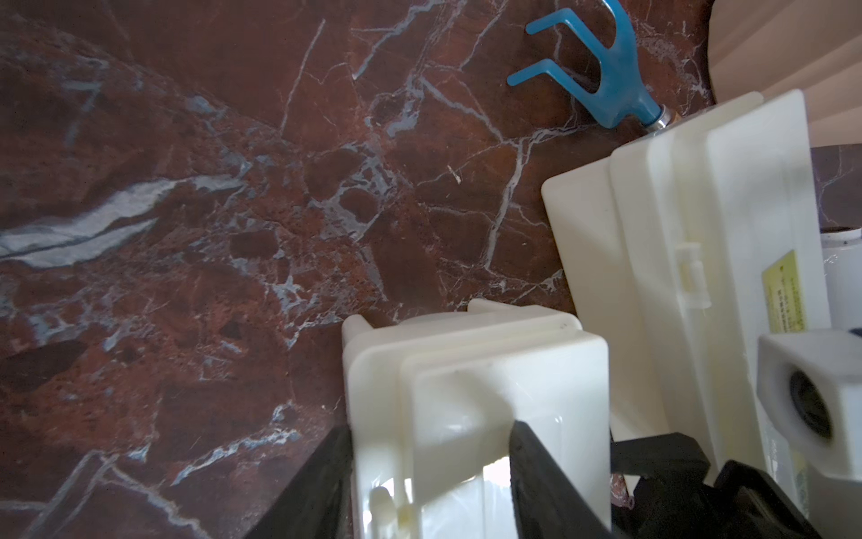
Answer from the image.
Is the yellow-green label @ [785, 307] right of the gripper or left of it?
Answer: right
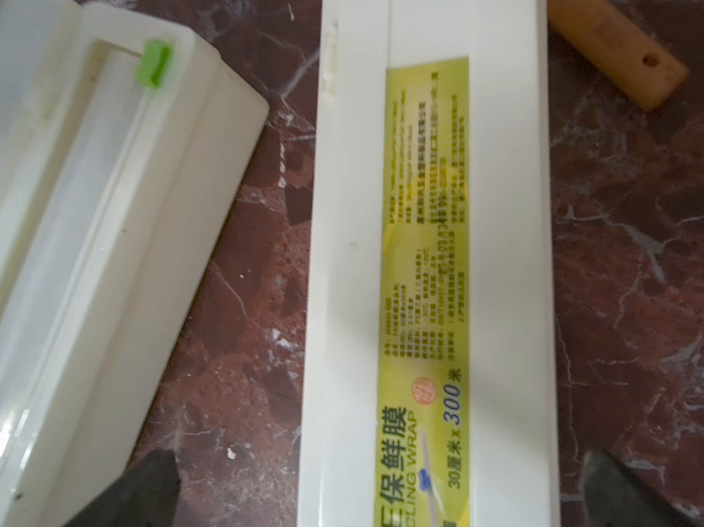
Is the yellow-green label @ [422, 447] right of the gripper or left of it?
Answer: right
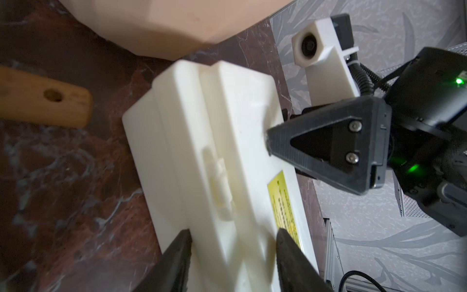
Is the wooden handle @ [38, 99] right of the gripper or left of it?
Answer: left
